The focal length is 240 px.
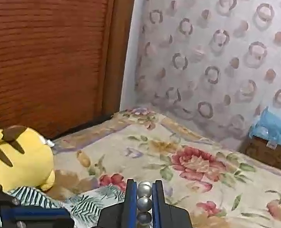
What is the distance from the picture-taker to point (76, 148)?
3.273ft

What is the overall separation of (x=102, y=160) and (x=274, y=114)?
1480mm

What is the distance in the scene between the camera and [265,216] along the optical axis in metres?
0.822

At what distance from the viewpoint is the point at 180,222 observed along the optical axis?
0.285ft

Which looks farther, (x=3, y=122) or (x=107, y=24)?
(x=107, y=24)

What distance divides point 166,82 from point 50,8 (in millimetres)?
1459

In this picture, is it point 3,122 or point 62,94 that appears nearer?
point 3,122

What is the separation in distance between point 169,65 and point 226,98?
0.604m

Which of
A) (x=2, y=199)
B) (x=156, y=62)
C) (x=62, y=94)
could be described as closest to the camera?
(x=2, y=199)

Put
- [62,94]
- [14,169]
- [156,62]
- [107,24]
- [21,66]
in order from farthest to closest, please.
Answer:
[156,62]
[107,24]
[62,94]
[21,66]
[14,169]

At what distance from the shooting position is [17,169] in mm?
656

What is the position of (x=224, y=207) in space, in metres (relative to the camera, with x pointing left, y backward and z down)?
(-0.340, -0.867, 0.373)

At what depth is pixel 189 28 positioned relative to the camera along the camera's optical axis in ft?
6.414

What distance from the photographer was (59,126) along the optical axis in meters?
1.191

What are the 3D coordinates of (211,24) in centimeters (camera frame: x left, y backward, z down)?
(-58.7, -184.8, -75.2)

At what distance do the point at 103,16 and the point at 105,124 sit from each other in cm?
59.0

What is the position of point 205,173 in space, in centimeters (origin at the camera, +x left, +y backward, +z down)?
(-30.3, -106.9, 27.7)

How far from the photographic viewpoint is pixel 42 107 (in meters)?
1.053

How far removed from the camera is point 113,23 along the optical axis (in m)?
1.257

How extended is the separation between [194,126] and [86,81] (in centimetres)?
122.8

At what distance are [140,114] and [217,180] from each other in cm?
63.1

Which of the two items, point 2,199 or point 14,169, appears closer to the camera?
point 2,199

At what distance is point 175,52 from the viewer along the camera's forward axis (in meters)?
2.087
